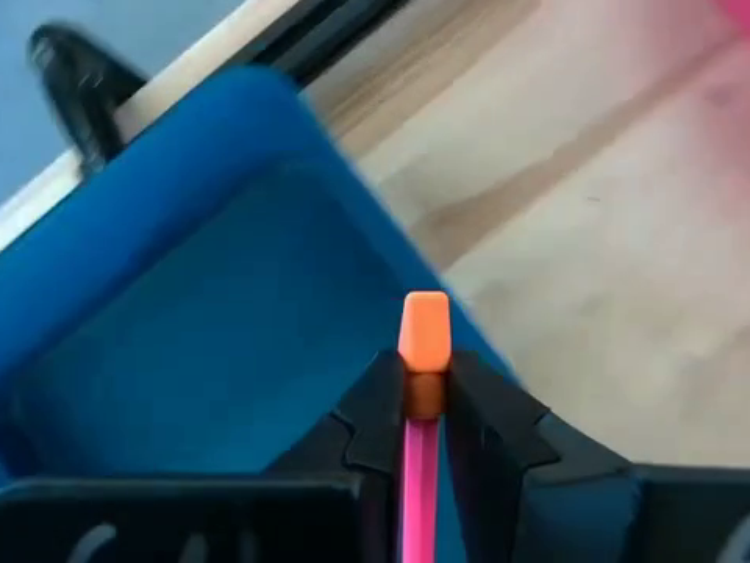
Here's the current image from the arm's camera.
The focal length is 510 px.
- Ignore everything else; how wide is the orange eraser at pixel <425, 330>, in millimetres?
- Roughly 10 mm.
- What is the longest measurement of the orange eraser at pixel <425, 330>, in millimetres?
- Approximately 17 mm.
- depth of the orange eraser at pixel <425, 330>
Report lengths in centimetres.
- Close to 10.1 cm.
